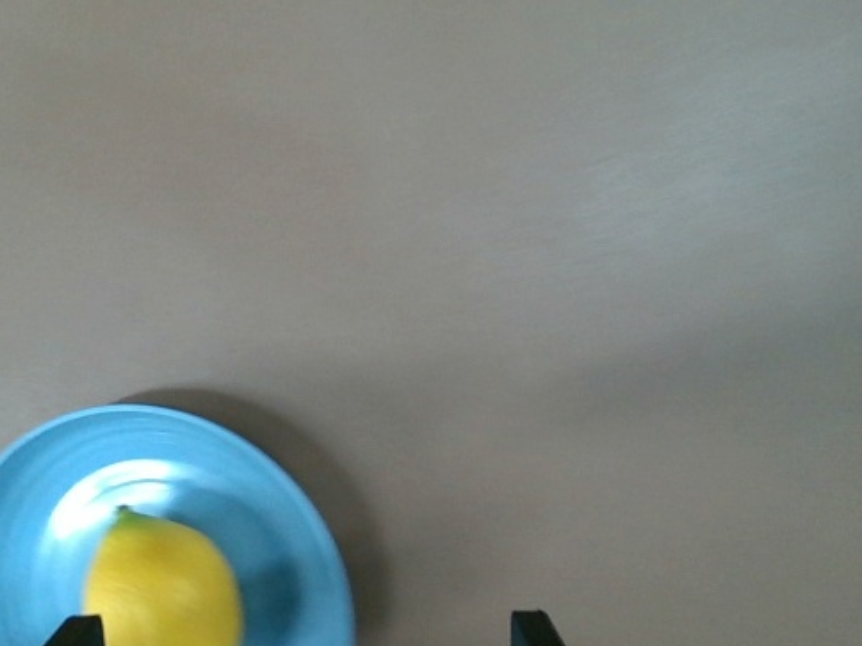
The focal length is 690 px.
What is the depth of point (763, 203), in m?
0.276
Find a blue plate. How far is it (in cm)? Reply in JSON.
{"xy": [11, 545], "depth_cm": 32.0}
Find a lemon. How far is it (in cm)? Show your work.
Position in the image: (162, 614)
Edges: (84, 594), (240, 638)
Apparent span = sqrt((240 - 84)^2 + (638 - 594)^2) = 162 px
Real span: about 6.5 cm
Distance from the camera = focal length * real span / apparent span = 690 * 6.5 / 162 = 27.7 cm
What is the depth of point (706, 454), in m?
0.287
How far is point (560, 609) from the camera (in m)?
0.301
